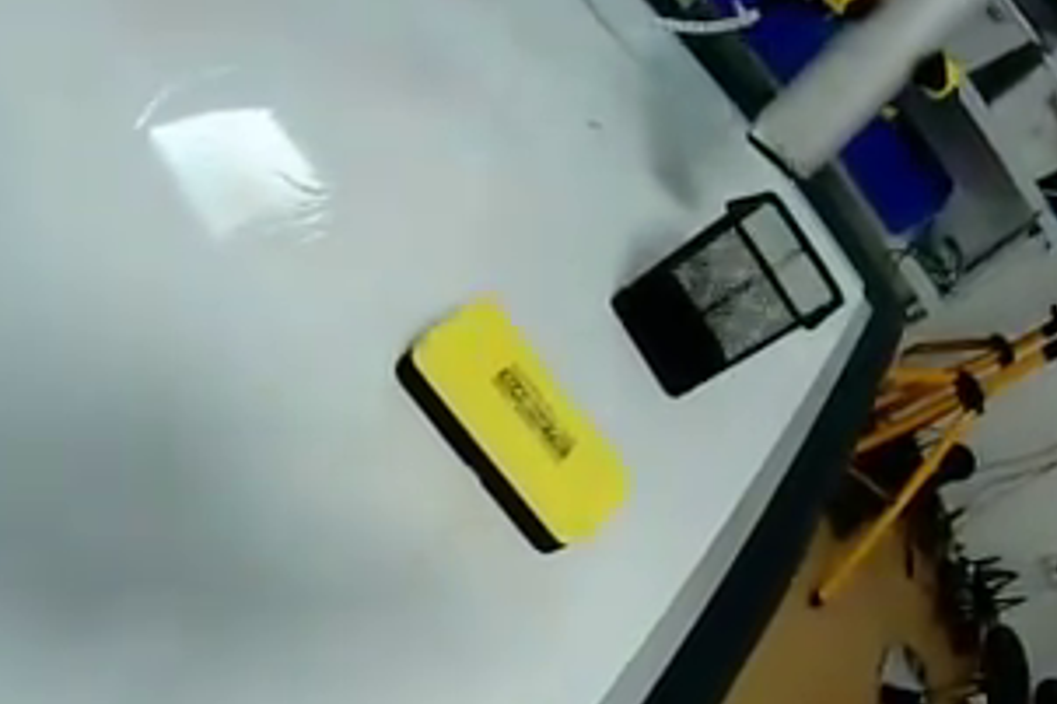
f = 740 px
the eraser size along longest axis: 11.3 centimeters
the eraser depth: 31.2 centimeters
